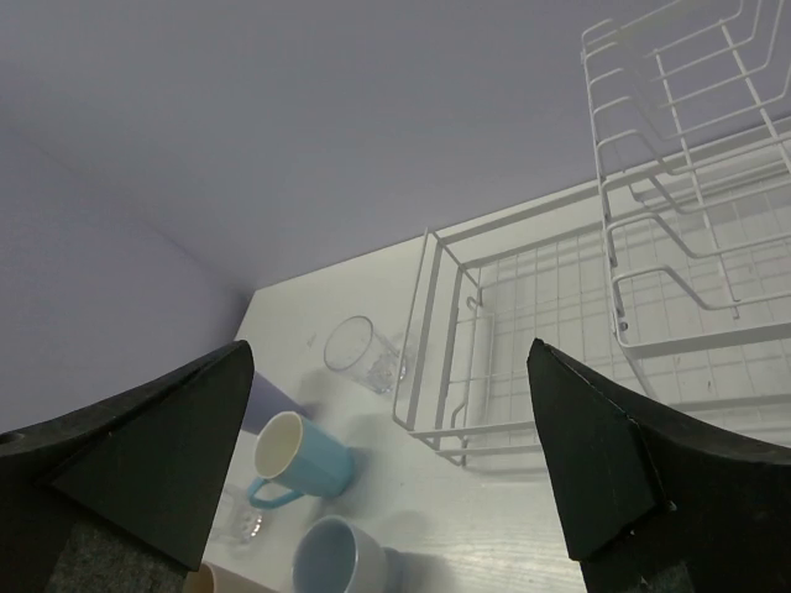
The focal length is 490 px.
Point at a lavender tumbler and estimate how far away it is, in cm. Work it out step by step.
Location: (267, 400)
Edges: (252, 432), (283, 393)
Size in pixels = sqrt((283 - 252)^2 + (432 - 393)^2) = 50 px
Real size ≈ 6.7 cm
Distance from the camera = focal length * real size / size in pixels = 490 * 6.7 / 50 = 65.7 cm
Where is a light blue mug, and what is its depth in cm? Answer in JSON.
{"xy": [294, 456], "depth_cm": 54.8}
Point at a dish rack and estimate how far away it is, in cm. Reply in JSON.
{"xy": [613, 295], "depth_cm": 27.2}
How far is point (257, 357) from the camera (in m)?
0.927
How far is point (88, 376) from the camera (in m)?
0.819
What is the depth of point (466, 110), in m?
0.628
